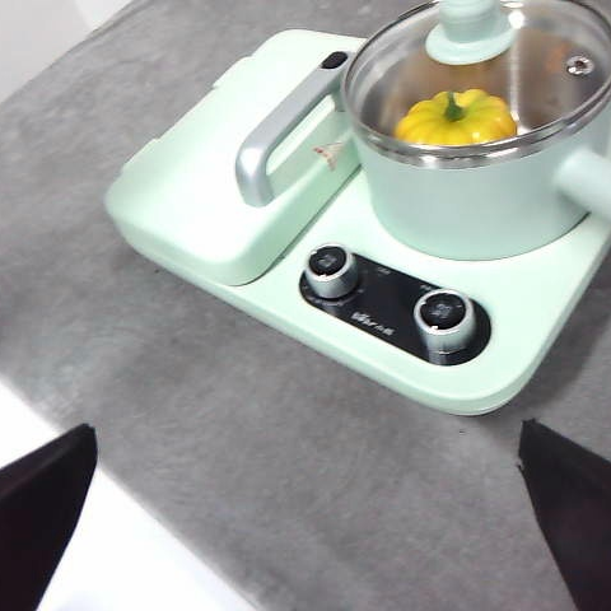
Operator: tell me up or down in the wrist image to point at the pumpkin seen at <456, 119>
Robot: up
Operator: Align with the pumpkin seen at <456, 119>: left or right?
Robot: right
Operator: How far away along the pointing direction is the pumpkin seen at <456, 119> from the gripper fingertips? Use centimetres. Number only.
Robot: 28.3
